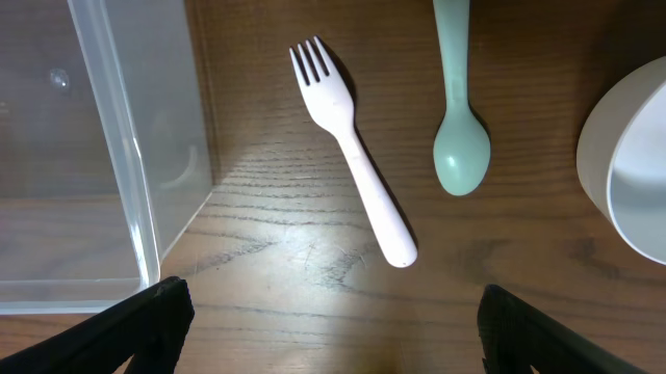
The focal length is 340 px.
> On the horizontal interval spanning the centers of the fork @ <327, 98> and the spoon @ <461, 150>, which end, left or right, is the fork @ <327, 98> at?
left
> If you nudge a selection box from the fork @ <327, 98> to the spoon @ <461, 150> on this image using arrow keys, do you press right or left?
right
